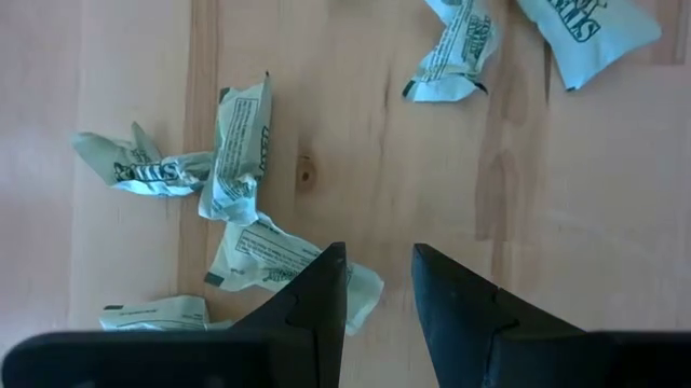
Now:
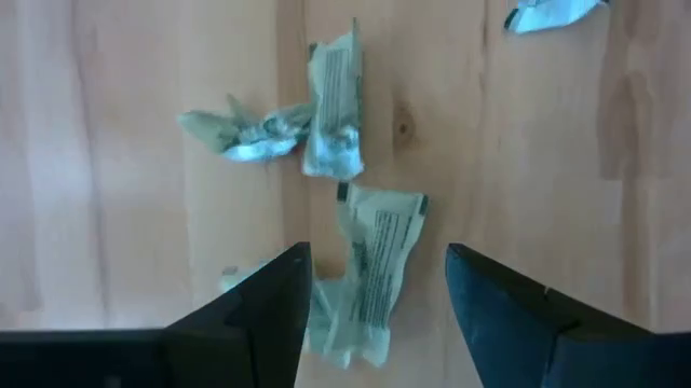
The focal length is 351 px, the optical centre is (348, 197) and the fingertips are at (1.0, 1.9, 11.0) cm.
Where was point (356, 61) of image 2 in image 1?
[265, 111]
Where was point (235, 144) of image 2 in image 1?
[130, 179]
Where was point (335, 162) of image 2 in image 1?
[231, 207]
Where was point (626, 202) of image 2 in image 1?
[494, 263]
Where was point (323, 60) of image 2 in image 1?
[232, 106]
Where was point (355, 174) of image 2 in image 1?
[251, 221]
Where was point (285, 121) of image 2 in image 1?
[183, 169]
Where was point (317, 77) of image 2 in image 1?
[224, 121]
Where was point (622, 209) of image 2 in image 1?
[490, 269]
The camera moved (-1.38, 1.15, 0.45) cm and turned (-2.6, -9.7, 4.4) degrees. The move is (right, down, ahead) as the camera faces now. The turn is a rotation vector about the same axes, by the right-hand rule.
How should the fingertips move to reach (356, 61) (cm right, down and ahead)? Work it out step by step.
Match in image 1: (265, 111)
Lens distortion: small
Without the rotation = (265, 111) rotated by (2.6, 9.7, -4.4) degrees = (318, 101)
Disparity in y = 101 - 61 = 40 px
Pixels from centre = 101 - 197 = -96 px
Depth = (focal length · move down - pixels from centre · move ahead) / disparity = (351 · 1.15 - (-96) · 0.45) / 40 = (403.65 - (-43.2)) / 40 = 446.85 / 40 = 11.2 cm
Right of the camera = (x - centre x) · depth / focal length = (356 - 348) · 11.2 / 351 = 0.3 cm
Down from the camera = (y - centre y) · depth / focal length = (61 - 197) · 11.2 / 351 = -4.3 cm
From the fingertips = (right, down, depth) - fingertips = (0.3, -4.3, 11.2) - (1.0, 1.9, 11.0) = (-0.7, -6.2, 0.2) cm
Between the fingers? no
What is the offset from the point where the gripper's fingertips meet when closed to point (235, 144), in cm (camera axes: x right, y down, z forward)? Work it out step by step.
Match in image 1: (130, 179)
Lens distortion: small
Without the rotation = (130, 179) rotated by (2.6, 9.7, -4.4) degrees = (204, 178)
Disparity in y = 178 - 144 = 34 px
Pixels from centre = 178 - 197 = -19 px
Depth = (focal length · move down - pixels from centre · move ahead) / disparity = (351 · 1.15 - (-19) · 0.45) / 34 = (403.65 - (-8.55)) / 34 = 412.2 / 34 = 12.1 cm
Right of the camera = (x - centre x) · depth / focal length = (235 - 348) · 12.1 / 351 = -3.9 cm
Down from the camera = (y - centre y) · depth / focal length = (144 - 197) · 12.1 / 351 = -1.8 cm
From the fingertips = (right, down, depth) - fingertips = (-3.9, -1.8, 12.1) - (1.0, 1.9, 11.0) = (-4.9, -3.7, 1.1) cm
Between the fingers? no
